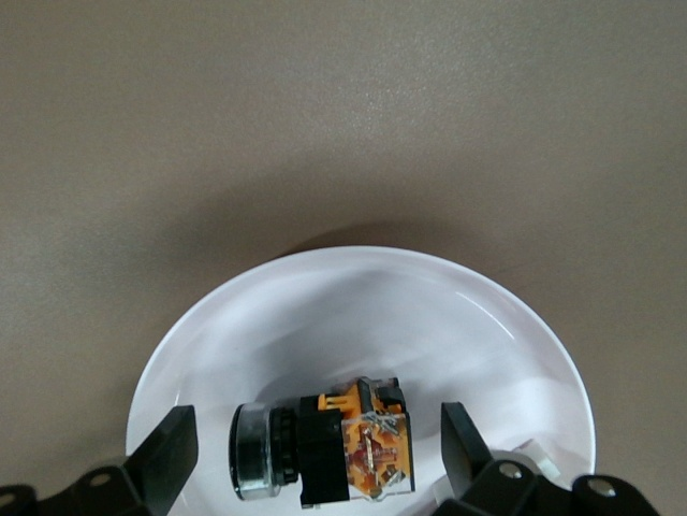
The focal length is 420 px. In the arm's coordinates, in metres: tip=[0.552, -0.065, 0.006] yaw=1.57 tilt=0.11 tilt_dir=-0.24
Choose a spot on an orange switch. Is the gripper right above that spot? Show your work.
Orange switch: pixel (322, 455)
Where the gripper would land: (318, 411)
Offset right in the picture ≈ 0.002 m
Offset up in the picture ≈ -0.008 m
Picture right, in the arm's axes = (cos(yaw), sin(yaw)) = (cos(1.57), sin(1.57)) = (0.001, 1.000)
Picture up, in the arm's axes = (-sin(yaw), cos(yaw)) = (-1.000, 0.001)
Move = offset right * picture right + offset up * picture up = 0.002 * (0.001, 1.000) + (-0.008) * (-1.000, 0.001) = (0.008, 0.002) m
Goal = tip + move = (0.552, -0.065) + (0.008, 0.002) = (0.560, -0.063) m
Distance to move = sqrt(0.008^2 + 0.002^2) = 0.008 m
Lined up (within 0.02 m)? 0.008 < 0.02, so yes
